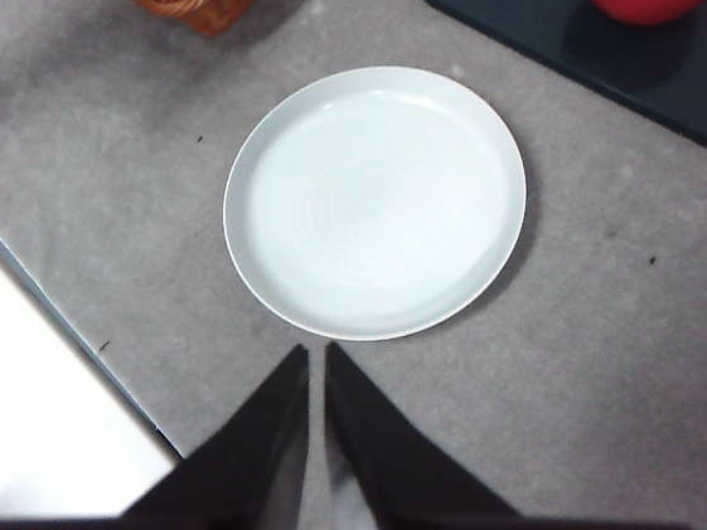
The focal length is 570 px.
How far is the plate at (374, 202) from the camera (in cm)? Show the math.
Actual span ≈ 18.4 cm
Edges: (223, 203), (524, 203)
Span in the image = 524 − 223 = 301 px
Distance = focal length × actual span / span in the image = 570 × 18.4 / 301 = 34.8 cm
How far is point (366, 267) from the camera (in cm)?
34.5
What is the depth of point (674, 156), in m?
0.33
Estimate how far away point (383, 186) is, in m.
0.36
